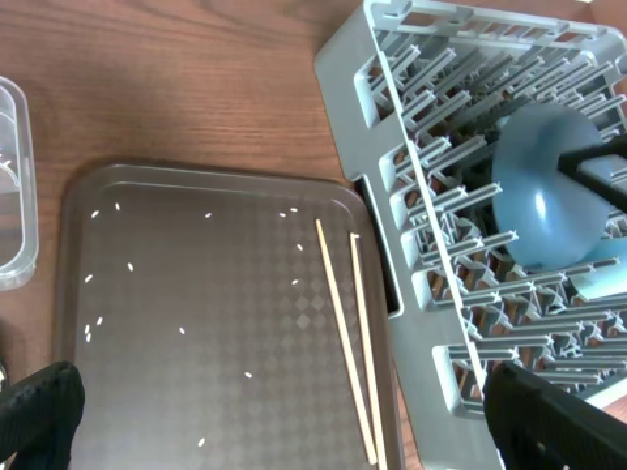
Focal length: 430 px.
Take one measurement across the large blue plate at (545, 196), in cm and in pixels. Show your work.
True span ≈ 18.3 cm
Edges: (534, 103), (562, 267)
Span in pixels = √((562 − 534)² + (267 − 103)²) = 166 px
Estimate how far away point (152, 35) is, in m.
0.427
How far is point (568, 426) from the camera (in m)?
0.070
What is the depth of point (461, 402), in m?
0.378
